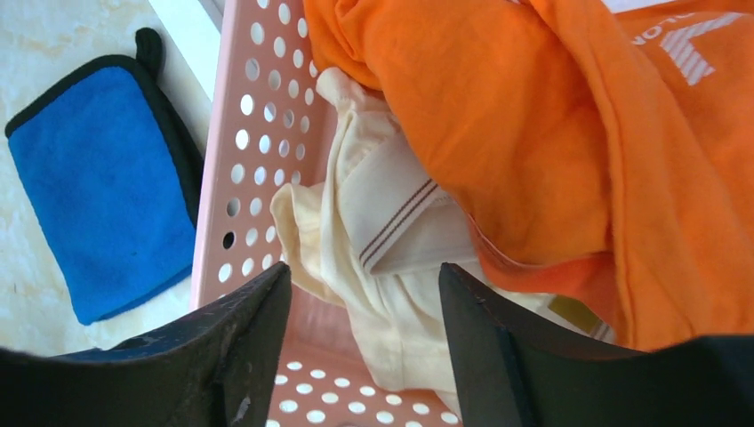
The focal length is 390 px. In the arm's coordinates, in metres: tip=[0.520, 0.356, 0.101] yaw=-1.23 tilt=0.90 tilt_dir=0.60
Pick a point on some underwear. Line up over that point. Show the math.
Underwear: pixel (383, 240)
Spot straight below the gripper: (382, 262)
Error right in the picture ≈ 0.001 m
Error up in the picture ≈ 0.009 m
Picture right, in the arm's axes = (cos(yaw), sin(yaw)) = (cos(-1.23), sin(-1.23)) = (0.334, -0.942)
Picture up, in the arm's axes = (-sin(yaw), cos(yaw)) = (0.942, 0.334)
Move = error right * picture right + error up * picture up = 0.001 * (0.334, -0.942) + 0.009 * (0.942, 0.334) = (0.009, 0.002) m
Target = tip + move = (0.520, 0.356) + (0.009, 0.002) = (0.529, 0.358) m
Distance to move = sqrt(0.009^2 + 0.002^2) = 0.009 m
Lined up before the move (within 0.02 m)? 0.009 < 0.02, so yes
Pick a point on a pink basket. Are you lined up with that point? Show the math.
Pink basket: pixel (240, 177)
Spot straight below the gripper: (382, 262)
Error right in the picture ≈ -0.059 m
Error up in the picture ≈ 0.036 m
Picture right, in the arm's axes = (cos(yaw), sin(yaw)) = (cos(-1.23), sin(-1.23)) = (0.334, -0.942)
Picture up, in the arm's axes = (-sin(yaw), cos(yaw)) = (0.942, 0.334)
Move = error right * picture right + error up * picture up = -0.059 * (0.334, -0.942) + 0.036 * (0.942, 0.334) = (0.014, 0.068) m
Target = tip + move = (0.520, 0.356) + (0.014, 0.068) = (0.534, 0.424) m
Distance to move = sqrt(0.014^2 + 0.068^2) = 0.069 m
Lined up (within 0.02 m)? 0.069 >= 0.02, so no
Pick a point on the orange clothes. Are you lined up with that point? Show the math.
Orange clothes: pixel (533, 134)
Spot straight below the gripper: (382, 262)
Error right in the picture ≈ 0.060 m
Error up in the picture ≈ 0.051 m
Picture right, in the arm's axes = (cos(yaw), sin(yaw)) = (cos(-1.23), sin(-1.23)) = (0.334, -0.942)
Picture up, in the arm's axes = (-sin(yaw), cos(yaw)) = (0.942, 0.334)
Move = error right * picture right + error up * picture up = 0.060 * (0.334, -0.942) + 0.051 * (0.942, 0.334) = (0.068, -0.039) m
Target = tip + move = (0.520, 0.356) + (0.068, -0.039) = (0.588, 0.317) m
Distance to move = sqrt(0.068^2 + (-0.039)^2) = 0.078 m
Lined up (within 0.02 m)? 0.078 >= 0.02, so no
